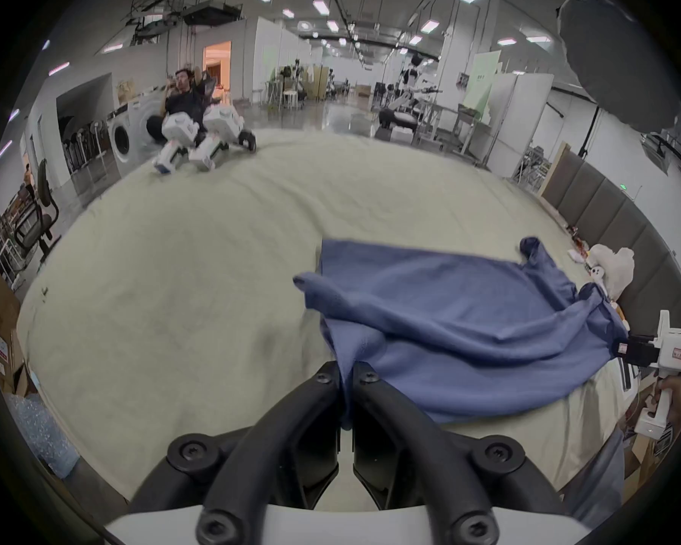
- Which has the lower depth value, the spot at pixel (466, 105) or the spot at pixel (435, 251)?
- The spot at pixel (435, 251).
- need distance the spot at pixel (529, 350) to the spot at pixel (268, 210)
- 477mm.
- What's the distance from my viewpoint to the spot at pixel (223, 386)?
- 179mm.
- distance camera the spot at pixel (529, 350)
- 196mm.
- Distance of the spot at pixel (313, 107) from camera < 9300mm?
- Yes.
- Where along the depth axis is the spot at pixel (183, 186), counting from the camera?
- 430mm.
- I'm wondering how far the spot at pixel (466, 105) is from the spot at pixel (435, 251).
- 4270mm.
